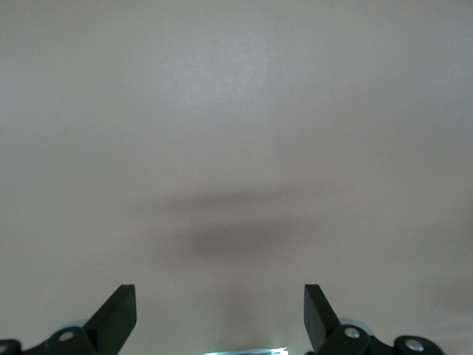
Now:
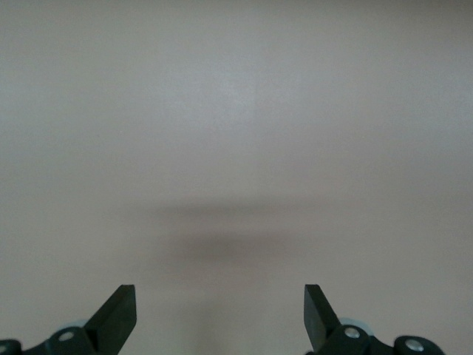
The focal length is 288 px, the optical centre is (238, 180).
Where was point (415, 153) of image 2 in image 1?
[443, 100]
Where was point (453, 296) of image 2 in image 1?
out of view
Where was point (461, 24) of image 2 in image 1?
out of view
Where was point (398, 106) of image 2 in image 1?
[422, 49]
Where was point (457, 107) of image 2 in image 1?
out of view
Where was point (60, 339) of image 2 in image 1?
on the gripper
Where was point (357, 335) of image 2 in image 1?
on the gripper
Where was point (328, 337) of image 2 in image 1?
on the gripper
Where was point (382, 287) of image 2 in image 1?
[414, 245]
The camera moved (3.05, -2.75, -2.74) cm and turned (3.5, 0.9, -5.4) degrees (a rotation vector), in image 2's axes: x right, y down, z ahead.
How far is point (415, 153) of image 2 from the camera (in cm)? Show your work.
In image 1: (443, 100)
Lens distortion: small
Corrected for the turn = (443, 100) rotated by (-3.5, -0.9, 5.4) degrees = (439, 138)
Shift in x = 439 − 415 = 24 px
Pixels from centre = 439 − 238 = 201 px
Depth = (focal length × move right − pixels from centre × move ahead) / shift = (288 × 3.05 − 201 × (-2.74)) / 24 = (878.4 − (-550.74)) / 24 = 1429.14 / 24 = 59.5 cm
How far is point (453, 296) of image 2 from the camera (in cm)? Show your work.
In image 1: out of view, so can't triangulate
Estimated depth ≈ 63.3 cm
